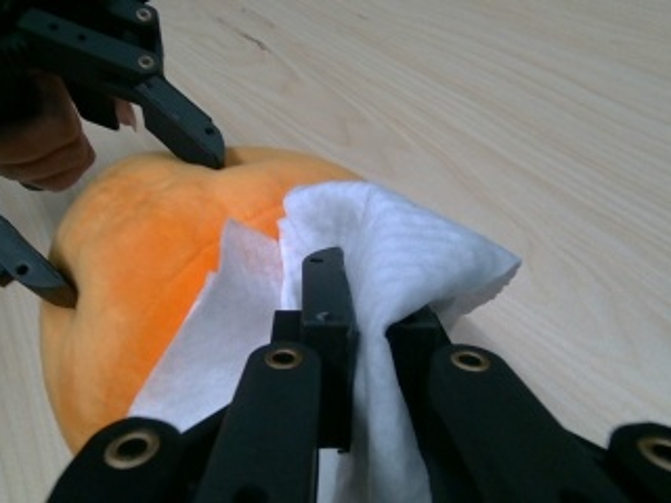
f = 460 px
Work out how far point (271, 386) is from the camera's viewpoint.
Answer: Point (271, 386) is at a depth of 6.2 cm.
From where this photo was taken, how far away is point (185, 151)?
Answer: From the lens, point (185, 151) is about 15.5 cm away.
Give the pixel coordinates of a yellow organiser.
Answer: I can't find the yellow organiser in this picture.
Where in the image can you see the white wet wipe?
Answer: (405, 260)
